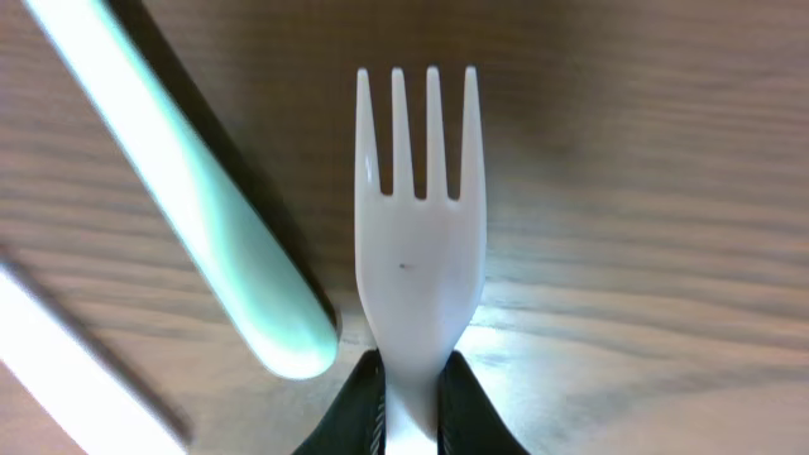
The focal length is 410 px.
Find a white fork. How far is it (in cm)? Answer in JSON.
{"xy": [420, 238], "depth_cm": 9.3}
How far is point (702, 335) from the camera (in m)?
0.116
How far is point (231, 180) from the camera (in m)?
0.095
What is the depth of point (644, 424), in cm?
12.8
